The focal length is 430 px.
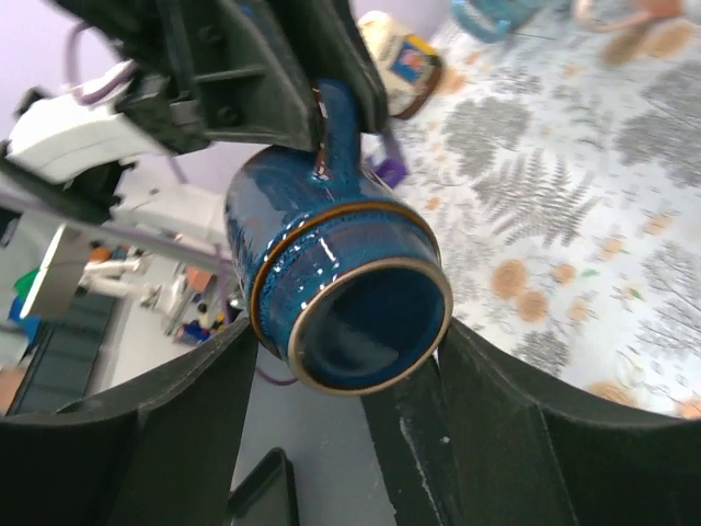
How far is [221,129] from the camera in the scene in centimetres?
17.9

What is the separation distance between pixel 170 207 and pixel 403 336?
1.463ft

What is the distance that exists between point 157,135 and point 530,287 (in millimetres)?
336

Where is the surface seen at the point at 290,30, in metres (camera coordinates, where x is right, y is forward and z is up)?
(-0.021, 0.153, 0.085)

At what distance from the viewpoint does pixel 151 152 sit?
13.63 inches

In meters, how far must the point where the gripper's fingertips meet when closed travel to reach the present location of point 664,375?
0.25

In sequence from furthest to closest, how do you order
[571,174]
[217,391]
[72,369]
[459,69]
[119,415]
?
[72,369]
[459,69]
[571,174]
[217,391]
[119,415]

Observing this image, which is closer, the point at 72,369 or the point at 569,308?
the point at 569,308

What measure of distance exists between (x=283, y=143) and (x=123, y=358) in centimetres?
285.0

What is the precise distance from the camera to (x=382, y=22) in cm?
59.8

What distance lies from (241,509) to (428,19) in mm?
880

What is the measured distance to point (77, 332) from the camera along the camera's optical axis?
2.49 meters

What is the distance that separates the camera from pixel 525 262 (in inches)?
15.88

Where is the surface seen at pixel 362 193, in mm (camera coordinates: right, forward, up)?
(3, 110, 19)

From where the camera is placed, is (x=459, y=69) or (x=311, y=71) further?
(x=459, y=69)

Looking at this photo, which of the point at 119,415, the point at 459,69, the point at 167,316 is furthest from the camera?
the point at 167,316

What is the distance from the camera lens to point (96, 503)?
60mm

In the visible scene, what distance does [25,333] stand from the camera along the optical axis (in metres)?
2.66

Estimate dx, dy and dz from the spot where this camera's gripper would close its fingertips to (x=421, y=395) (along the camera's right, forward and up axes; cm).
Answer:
(7.6, 30.9, -11.7)

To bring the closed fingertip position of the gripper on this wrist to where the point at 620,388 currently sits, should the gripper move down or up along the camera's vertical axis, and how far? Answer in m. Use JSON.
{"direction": "down", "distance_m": 0.066}

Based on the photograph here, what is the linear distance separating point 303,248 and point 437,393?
1.235 ft

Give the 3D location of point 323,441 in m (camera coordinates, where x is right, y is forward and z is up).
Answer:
(-0.037, 0.579, -0.234)

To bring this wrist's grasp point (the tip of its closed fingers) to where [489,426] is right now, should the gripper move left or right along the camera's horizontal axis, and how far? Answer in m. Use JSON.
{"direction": "right", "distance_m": 0.031}

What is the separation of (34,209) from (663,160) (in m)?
0.90

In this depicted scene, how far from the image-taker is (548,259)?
0.38 metres

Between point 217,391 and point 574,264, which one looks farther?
point 574,264

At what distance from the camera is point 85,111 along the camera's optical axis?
33.1 cm
